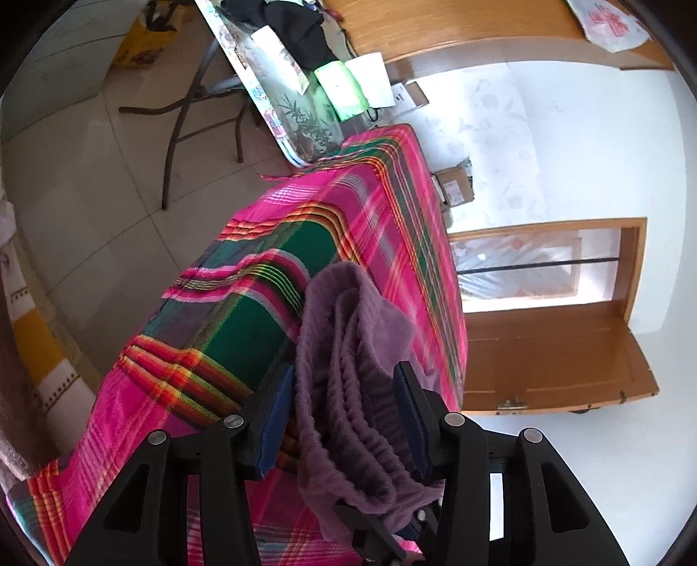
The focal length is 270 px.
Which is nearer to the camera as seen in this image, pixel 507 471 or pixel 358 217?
pixel 507 471

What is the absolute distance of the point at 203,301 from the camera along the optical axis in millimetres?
154

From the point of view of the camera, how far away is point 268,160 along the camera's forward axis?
3.425 feet

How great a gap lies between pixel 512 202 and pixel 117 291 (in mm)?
1807

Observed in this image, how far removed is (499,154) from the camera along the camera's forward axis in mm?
1119

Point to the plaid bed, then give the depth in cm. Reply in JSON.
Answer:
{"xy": [270, 279], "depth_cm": 14.1}

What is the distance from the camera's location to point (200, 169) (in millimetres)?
754

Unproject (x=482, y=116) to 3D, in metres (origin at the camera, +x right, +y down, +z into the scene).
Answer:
(0.707, -0.958, 1.027)

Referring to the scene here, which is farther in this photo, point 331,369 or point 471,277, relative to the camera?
point 471,277

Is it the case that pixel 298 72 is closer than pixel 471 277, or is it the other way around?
pixel 298 72

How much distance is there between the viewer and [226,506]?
1.71 inches

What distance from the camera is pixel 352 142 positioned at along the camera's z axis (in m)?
0.422

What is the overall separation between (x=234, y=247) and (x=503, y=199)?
5.057 feet

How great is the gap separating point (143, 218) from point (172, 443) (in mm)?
809

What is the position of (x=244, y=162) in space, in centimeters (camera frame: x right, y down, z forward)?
(-41.4, -55.7, 92.3)

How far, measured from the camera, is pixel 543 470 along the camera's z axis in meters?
0.049

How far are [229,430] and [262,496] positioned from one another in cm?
8.2

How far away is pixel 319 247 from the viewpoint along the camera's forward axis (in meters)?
0.175
